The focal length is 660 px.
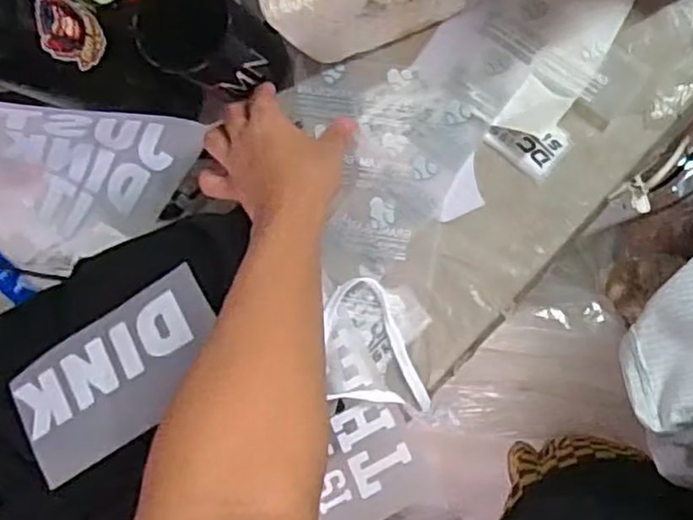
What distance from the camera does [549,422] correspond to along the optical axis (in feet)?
2.344

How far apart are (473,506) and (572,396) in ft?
0.779

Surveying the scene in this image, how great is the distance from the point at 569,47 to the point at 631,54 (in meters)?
0.052

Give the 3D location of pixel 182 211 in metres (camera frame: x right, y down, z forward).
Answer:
(-0.134, -0.042, 0.619)

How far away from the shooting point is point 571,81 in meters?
0.517

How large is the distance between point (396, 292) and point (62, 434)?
28.9 cm

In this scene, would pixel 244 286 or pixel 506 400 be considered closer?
pixel 244 286

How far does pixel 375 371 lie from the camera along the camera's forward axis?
0.548 m

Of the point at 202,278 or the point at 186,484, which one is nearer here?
the point at 186,484

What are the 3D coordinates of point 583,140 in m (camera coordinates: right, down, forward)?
(0.193, -0.097, 0.509)

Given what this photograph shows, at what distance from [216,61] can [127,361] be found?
249mm

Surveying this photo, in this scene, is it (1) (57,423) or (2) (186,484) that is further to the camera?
(1) (57,423)

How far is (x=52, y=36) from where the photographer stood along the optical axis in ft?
1.583

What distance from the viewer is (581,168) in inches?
20.01

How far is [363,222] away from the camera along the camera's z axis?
0.579m

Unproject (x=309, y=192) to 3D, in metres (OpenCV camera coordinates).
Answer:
(-0.022, -0.048, 0.483)

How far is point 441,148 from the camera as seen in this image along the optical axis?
1.840 ft

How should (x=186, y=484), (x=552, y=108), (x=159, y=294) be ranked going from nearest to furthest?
(x=186, y=484) < (x=552, y=108) < (x=159, y=294)

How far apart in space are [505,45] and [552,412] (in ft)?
1.323

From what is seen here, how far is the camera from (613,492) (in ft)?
1.497

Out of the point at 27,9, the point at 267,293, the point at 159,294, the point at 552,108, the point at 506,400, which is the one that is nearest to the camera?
the point at 267,293

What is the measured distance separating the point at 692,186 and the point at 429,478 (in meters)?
0.699

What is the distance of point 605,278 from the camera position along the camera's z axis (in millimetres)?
1075
